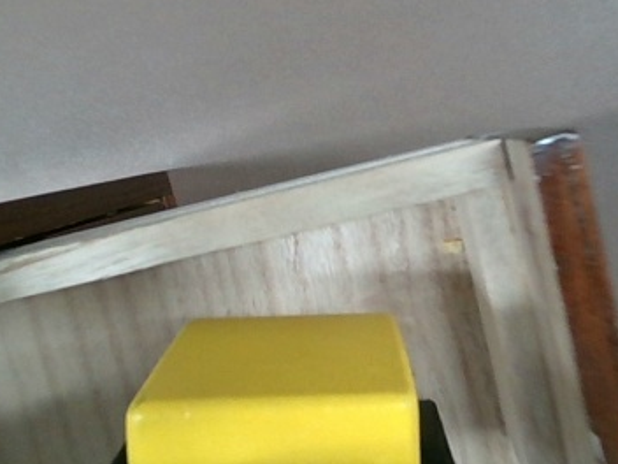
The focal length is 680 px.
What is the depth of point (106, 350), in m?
0.193
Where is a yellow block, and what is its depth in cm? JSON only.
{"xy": [271, 436], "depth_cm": 11.6}
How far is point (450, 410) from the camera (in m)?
0.187
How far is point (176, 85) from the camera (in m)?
0.313
